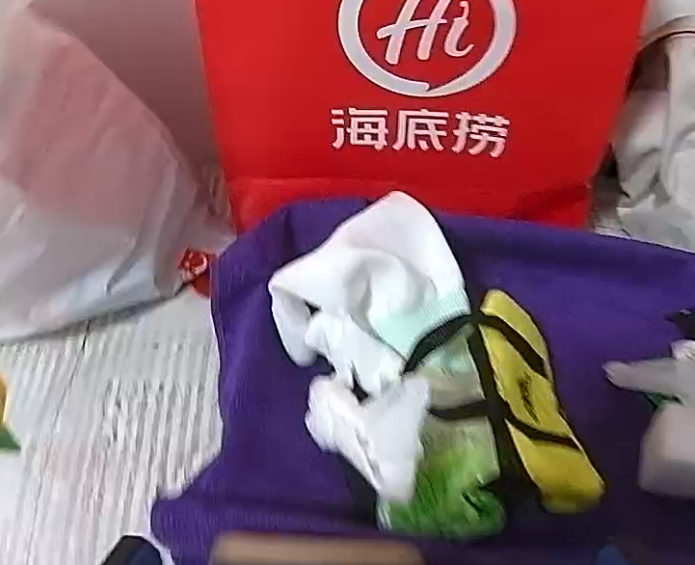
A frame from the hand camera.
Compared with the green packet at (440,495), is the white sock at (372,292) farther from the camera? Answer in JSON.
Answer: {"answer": true}
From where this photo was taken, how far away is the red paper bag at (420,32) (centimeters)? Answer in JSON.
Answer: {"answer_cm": 27.5}
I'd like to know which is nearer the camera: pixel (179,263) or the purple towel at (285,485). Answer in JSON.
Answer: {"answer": "purple towel at (285,485)"}
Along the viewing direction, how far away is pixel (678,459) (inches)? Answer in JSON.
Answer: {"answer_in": 9.0}
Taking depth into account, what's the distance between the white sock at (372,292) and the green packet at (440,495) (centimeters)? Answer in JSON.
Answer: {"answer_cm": 10.1}
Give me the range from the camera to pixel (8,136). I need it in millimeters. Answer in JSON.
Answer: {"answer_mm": 220}
